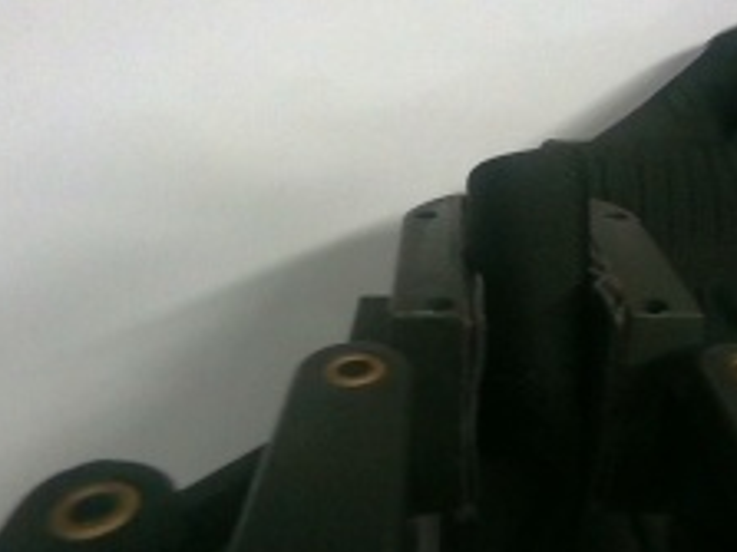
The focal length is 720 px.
Operator: Say how far pixel (613, 487) is from pixel (312, 186).
A: 3.2 inches
B: 5.7 inches
Robot: A
Operator: Say how far pixel (90, 199) is from pixel (441, 318).
A: 8.3 inches
B: 5.0 inches
C: 13.8 inches
D: 3.0 inches
Robot: D
Operator: Say how far pixel (104, 219) is from pixel (583, 355).
A: 1.5 inches
B: 3.3 inches
C: 2.2 inches
D: 4.9 inches
Robot: B
Operator: What depth would a depth sensor at the camera report for pixel (64, 262)?
A: 4.8 inches
B: 2.0 inches
C: 3.1 inches
Robot: A
Operator: Can you tell how much farther the camera is from pixel (90, 199) than from pixel (613, 487)?
A: 4.1 inches
B: 9.0 inches
C: 0.9 inches
D: 1.9 inches
Robot: D
Operator: distance from camera to pixel (583, 355)?
A: 3.3 inches
B: 6.4 inches
C: 12.1 inches
Robot: A
